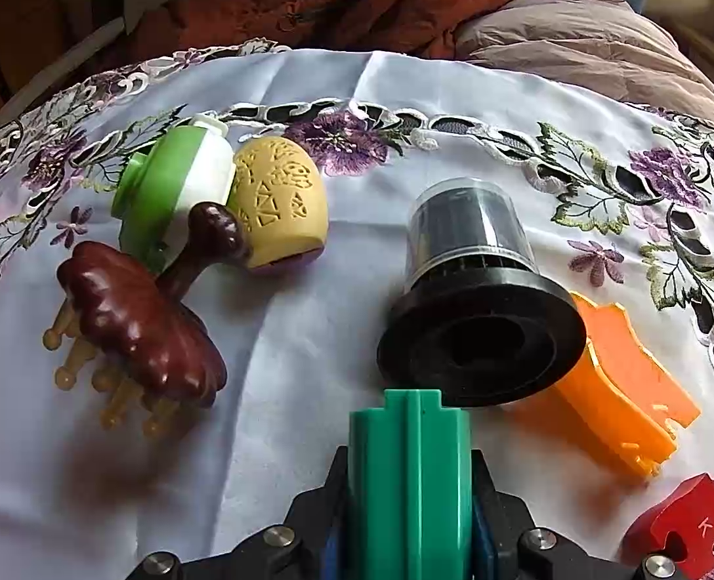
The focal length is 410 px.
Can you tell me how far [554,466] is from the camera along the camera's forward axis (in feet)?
0.357

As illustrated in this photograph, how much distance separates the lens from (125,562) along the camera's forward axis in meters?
0.092

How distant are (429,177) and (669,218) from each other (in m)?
0.138

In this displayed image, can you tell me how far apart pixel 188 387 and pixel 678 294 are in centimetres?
20.0

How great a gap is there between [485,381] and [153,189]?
122mm

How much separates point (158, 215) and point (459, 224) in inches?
3.77

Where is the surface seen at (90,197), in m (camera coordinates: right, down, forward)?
(-0.154, -0.059, 0.192)

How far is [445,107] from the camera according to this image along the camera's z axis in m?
0.227

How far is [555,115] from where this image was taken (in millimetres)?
227

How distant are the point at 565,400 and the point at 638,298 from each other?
6.6cm

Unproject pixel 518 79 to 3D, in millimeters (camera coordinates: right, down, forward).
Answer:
(115, -166, 260)

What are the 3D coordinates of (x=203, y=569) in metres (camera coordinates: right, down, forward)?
(-0.035, 0.056, 0.066)

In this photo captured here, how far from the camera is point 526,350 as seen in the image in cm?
10.2

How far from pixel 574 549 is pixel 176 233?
0.142 m

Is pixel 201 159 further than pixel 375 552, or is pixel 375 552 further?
pixel 201 159

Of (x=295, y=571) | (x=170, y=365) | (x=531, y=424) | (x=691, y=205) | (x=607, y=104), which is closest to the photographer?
(x=295, y=571)

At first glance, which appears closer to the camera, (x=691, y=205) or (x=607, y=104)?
(x=691, y=205)

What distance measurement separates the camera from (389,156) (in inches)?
7.74

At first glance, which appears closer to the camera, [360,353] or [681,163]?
[360,353]

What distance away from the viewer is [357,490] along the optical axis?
3.24 inches

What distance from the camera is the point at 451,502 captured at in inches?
3.01

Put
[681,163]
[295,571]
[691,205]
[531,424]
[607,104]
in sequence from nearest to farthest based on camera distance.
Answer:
[295,571]
[531,424]
[691,205]
[681,163]
[607,104]

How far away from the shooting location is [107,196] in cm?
19.1
